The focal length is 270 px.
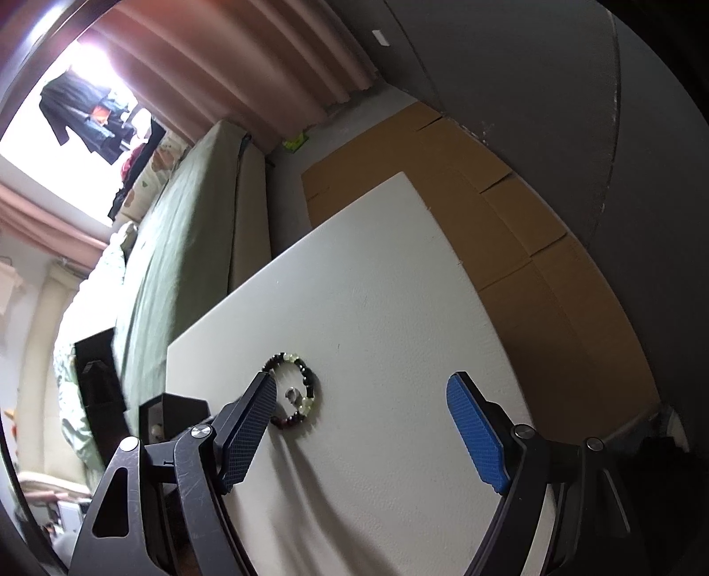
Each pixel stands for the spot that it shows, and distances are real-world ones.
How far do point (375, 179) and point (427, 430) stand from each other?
893 millimetres

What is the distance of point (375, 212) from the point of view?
21.7cm

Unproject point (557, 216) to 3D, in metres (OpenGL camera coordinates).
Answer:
(0.483, 0.216, -0.508)

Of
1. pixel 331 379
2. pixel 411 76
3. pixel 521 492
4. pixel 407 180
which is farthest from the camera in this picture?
pixel 411 76

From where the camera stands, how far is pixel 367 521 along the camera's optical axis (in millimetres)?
135

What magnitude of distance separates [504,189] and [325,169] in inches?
29.50

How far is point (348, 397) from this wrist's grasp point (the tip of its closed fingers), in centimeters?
5.4

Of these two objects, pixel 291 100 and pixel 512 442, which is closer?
pixel 512 442

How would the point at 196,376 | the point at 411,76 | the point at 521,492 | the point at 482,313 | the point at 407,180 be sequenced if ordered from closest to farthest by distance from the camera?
the point at 521,492 → the point at 482,313 → the point at 407,180 → the point at 196,376 → the point at 411,76

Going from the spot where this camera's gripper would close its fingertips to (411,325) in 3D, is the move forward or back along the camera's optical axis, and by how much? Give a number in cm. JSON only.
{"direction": "forward", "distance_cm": 4.0}

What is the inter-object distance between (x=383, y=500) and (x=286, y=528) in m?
0.10

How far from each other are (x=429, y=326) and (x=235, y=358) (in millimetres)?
195

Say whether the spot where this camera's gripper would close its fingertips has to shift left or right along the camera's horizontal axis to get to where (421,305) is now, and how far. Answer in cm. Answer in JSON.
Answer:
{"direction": "right", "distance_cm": 3.9}

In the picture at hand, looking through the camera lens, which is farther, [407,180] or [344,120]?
[344,120]

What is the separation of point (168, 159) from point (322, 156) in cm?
96.6

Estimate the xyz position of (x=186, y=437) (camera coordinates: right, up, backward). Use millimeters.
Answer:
(-53, -41, -65)

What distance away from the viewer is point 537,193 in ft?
1.81

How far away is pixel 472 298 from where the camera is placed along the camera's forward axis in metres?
0.15

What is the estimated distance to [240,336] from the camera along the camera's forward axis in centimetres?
26.2

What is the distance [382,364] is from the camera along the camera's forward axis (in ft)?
0.56

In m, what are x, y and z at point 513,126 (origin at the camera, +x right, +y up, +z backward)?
(0.360, 0.413, -0.456)

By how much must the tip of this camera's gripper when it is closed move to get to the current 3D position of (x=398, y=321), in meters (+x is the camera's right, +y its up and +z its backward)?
(0.025, 0.027, -0.046)

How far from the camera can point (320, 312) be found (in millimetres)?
215

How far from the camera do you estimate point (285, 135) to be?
124.0cm

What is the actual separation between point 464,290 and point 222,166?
1008 millimetres

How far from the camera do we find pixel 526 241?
539 mm
